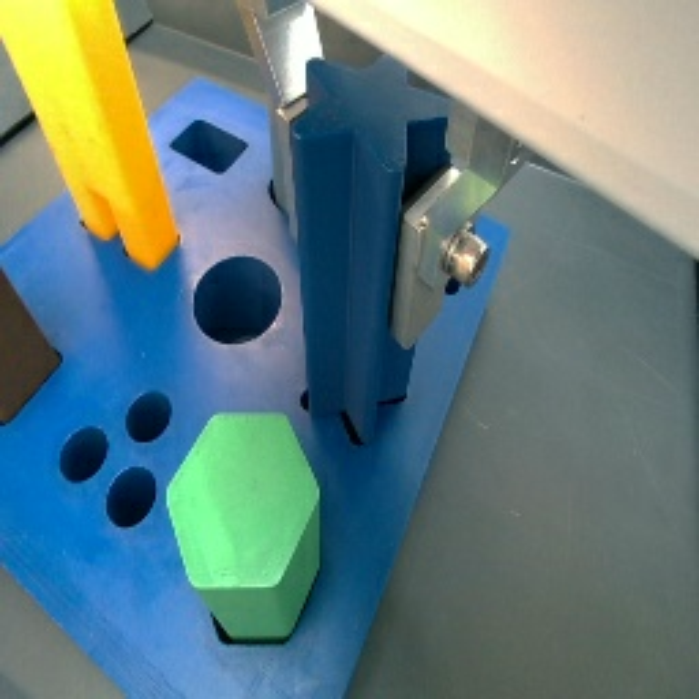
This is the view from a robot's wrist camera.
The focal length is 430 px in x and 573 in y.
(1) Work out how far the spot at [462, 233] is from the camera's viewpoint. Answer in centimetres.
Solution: 10.8 cm.
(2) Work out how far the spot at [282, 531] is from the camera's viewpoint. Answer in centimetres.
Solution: 10.9 cm.
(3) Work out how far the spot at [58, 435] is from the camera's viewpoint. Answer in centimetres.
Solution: 17.3 cm.
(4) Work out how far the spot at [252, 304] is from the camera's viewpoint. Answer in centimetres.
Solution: 24.1 cm.
